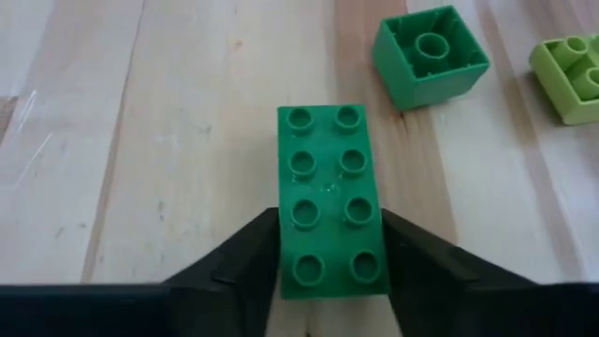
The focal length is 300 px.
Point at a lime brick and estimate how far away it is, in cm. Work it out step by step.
Position in the image: (564, 57)
Edges: (564, 38), (564, 122)
Apparent span = 122 - 38 = 84 px
Real span ≈ 3.3 cm
Depth = focal length * real span / apparent span = 300 * 3.3 / 84 = 11.8 cm
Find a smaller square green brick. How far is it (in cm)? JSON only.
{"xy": [429, 57], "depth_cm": 11.3}
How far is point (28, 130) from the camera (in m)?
0.122
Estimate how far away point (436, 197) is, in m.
0.116
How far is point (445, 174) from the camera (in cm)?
12.0
